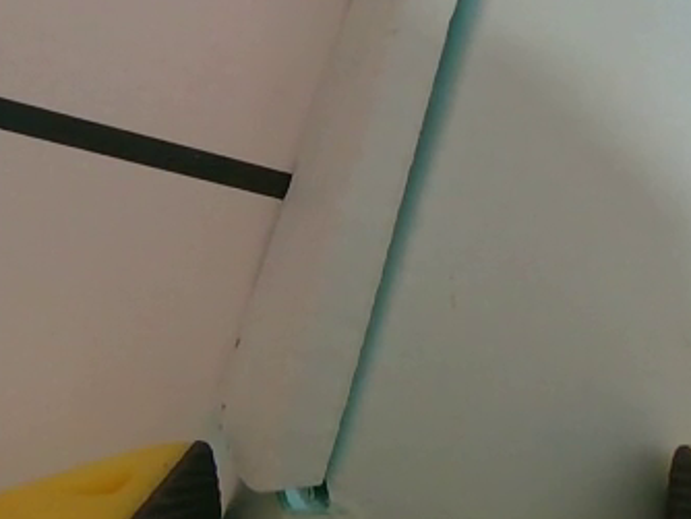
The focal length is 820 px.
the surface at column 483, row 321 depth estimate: 3.4 inches
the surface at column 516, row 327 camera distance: 3.4 inches
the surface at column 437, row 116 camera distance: 3.3 inches
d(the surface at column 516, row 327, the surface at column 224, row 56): 2.3 inches
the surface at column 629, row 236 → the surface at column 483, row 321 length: 0.8 inches
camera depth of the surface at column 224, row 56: 4.6 inches
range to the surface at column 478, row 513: 3.4 inches
